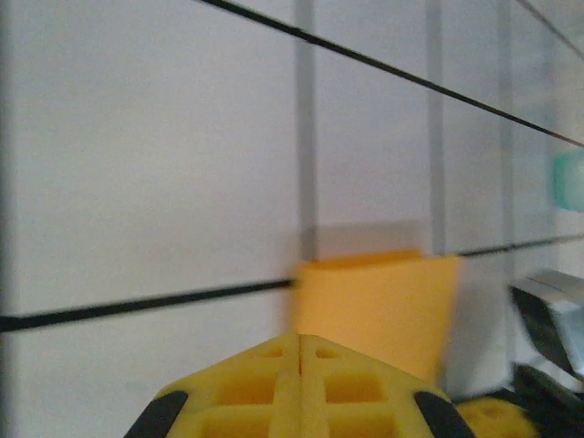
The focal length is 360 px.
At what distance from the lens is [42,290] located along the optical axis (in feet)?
0.299

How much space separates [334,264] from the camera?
15.4 centimetres

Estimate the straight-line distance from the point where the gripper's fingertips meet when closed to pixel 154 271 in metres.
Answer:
0.049

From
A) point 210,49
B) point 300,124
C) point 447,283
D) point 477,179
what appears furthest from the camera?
point 477,179

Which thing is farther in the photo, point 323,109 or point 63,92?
point 323,109

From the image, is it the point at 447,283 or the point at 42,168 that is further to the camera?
the point at 447,283

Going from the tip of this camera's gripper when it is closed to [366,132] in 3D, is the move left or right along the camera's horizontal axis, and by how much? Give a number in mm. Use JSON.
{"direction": "right", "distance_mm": 34}

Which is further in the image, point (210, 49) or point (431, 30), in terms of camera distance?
point (431, 30)

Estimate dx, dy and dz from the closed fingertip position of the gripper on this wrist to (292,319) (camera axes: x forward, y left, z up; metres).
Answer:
(0.047, 0.001, -0.004)

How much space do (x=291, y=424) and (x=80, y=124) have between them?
91 mm

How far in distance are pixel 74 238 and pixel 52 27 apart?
0.055 metres

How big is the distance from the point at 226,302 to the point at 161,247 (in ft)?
0.097

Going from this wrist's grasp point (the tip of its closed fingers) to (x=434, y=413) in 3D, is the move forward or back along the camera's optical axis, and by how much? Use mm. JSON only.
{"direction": "back", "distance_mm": 36}

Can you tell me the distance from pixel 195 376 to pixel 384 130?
0.479ft

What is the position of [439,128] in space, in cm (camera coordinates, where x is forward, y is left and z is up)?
(20.9, -8.7, 5.4)

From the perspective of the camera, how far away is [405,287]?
6.83 inches

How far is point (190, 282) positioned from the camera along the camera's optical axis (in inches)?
4.55

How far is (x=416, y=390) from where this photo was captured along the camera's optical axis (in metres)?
0.065

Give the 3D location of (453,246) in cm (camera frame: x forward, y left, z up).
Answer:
(21.7, -9.8, -1.6)

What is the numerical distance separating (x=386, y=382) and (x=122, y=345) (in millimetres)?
75

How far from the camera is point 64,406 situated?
94 mm

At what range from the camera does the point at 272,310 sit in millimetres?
135

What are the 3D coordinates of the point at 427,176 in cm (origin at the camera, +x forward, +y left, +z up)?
(20.0, -7.6, 2.5)

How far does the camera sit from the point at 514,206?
0.903 ft

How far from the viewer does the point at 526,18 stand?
29.2 cm

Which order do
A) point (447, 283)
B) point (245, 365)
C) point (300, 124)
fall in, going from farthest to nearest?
point (447, 283) > point (300, 124) > point (245, 365)

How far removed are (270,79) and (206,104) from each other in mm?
30
